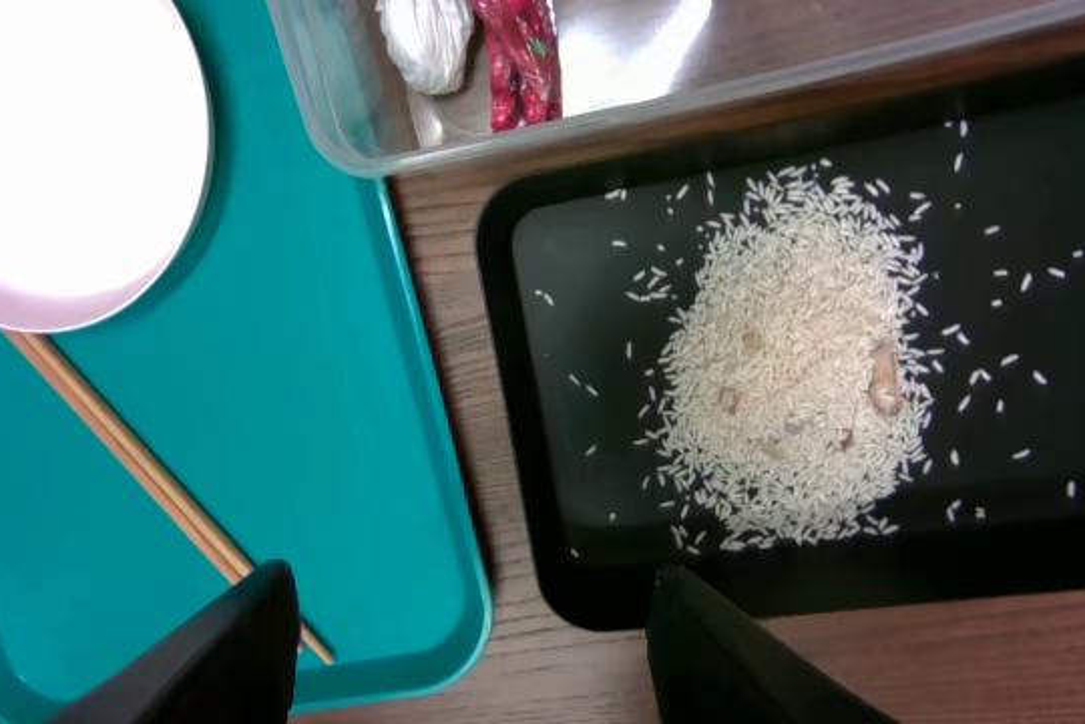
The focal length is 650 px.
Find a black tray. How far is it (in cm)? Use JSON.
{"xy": [1035, 184], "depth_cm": 25.0}
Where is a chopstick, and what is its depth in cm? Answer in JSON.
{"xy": [209, 539], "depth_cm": 32.8}
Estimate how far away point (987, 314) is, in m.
0.259
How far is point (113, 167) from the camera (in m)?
0.305
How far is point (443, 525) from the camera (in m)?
0.311
